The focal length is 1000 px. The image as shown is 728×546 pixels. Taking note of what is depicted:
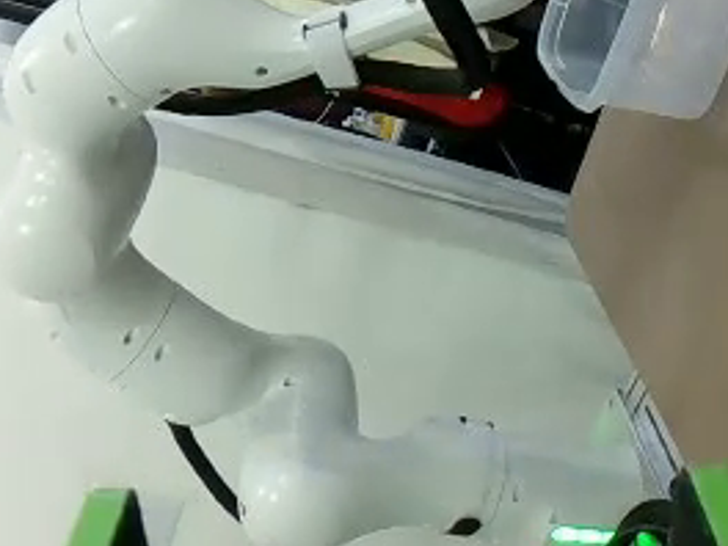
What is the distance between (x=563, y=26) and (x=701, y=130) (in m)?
0.167

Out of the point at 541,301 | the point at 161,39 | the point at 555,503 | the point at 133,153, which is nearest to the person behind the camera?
the point at 161,39

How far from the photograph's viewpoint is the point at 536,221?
2.174m

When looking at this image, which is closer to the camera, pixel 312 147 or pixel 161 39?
pixel 161 39

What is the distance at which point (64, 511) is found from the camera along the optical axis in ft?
7.520

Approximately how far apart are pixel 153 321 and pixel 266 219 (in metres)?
1.175

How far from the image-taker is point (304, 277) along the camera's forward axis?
2.039 m

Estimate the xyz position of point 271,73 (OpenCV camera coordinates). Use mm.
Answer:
(-65, -140, 686)

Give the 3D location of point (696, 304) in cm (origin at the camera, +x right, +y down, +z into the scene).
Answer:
(23.9, 2.5, 69.2)

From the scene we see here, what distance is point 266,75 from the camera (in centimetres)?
68.9

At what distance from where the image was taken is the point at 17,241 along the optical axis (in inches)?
28.77

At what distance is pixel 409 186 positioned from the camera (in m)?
2.163

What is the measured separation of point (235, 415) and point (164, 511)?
1.481 metres

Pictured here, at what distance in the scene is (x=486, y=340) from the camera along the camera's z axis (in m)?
2.110

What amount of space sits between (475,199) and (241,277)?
0.543 m

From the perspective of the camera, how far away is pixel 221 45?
67.3 cm

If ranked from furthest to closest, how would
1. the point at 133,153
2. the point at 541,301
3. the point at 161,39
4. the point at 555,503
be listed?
the point at 541,301
the point at 555,503
the point at 133,153
the point at 161,39

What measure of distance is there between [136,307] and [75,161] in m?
0.146

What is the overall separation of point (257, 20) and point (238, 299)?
141.1 cm

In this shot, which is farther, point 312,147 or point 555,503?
point 312,147

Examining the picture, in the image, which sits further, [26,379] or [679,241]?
[26,379]

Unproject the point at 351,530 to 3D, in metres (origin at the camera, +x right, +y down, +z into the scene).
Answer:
(-0.012, 0.239, 0.902)

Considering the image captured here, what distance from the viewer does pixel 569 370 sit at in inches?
84.66
